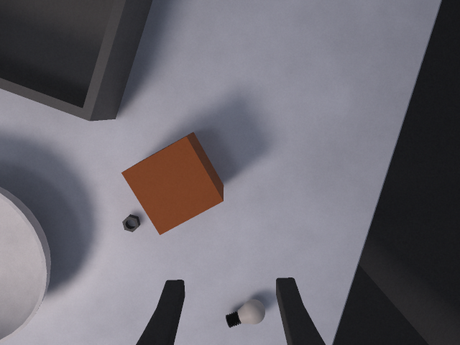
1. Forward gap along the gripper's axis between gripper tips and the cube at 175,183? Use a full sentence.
The forward distance from the fingertips along the gripper's axis to the cube at 175,183 is 126 millimetres.
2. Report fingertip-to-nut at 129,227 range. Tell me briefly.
Distance from the fingertips to the nut at 129,227: 200 millimetres.
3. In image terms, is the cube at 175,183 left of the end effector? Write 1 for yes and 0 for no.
1
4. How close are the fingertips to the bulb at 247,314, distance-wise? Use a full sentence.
Measured from the fingertips, the bulb at 247,314 is 198 millimetres away.
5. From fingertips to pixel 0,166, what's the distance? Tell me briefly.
Right now, pixel 0,166 is 266 millimetres from the gripper tips.
